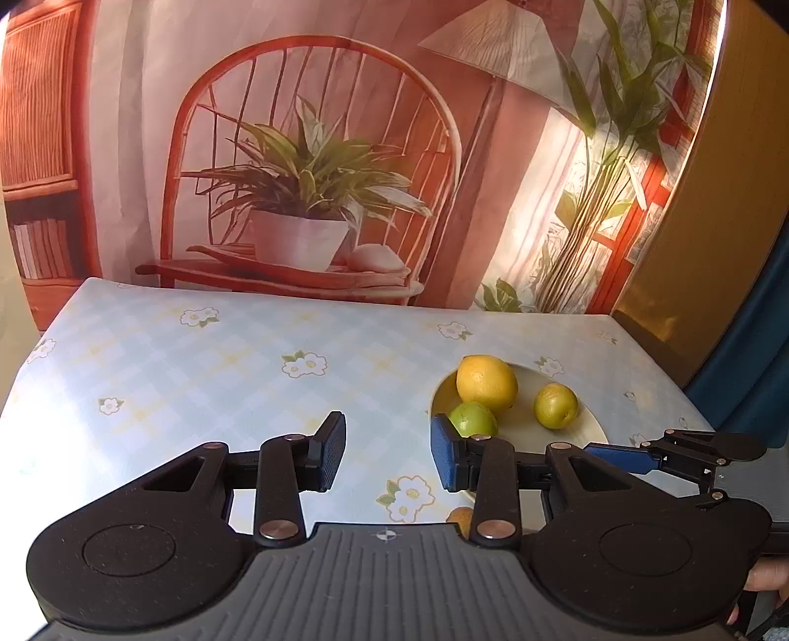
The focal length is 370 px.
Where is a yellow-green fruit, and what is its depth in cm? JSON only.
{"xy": [486, 379], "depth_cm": 32.2}
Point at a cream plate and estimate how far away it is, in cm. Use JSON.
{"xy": [519, 426], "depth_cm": 34.4}
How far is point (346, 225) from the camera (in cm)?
50.6
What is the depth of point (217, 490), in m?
0.076
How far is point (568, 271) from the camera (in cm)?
66.0
